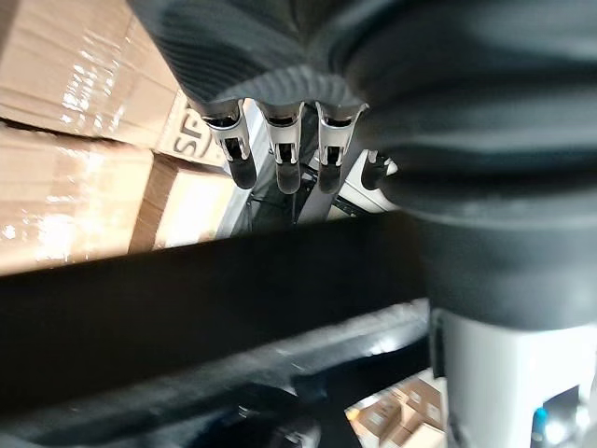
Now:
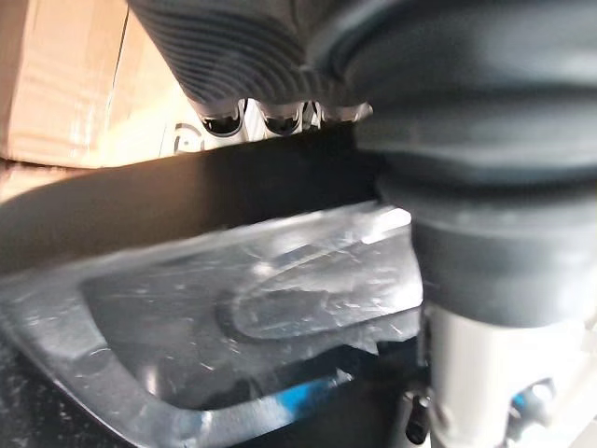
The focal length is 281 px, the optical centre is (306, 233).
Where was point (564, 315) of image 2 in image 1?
on the gripper
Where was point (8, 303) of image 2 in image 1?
out of view
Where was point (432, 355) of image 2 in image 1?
on the gripper
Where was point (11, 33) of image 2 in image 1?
out of view
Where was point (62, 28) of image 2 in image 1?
out of view
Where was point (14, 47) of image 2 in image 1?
out of view
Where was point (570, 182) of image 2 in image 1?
on the gripper
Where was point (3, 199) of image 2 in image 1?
out of view
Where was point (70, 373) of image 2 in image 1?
out of view
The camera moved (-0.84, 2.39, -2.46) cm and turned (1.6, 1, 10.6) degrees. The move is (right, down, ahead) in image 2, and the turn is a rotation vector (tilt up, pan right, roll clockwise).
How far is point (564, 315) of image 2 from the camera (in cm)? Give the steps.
Match in image 1: it moves with the camera, so can't triangulate
Estimated depth ≈ 4.9 cm
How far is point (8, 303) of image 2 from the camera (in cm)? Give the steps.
Match in image 1: out of view, so can't triangulate
Estimated depth ≈ 7.3 cm
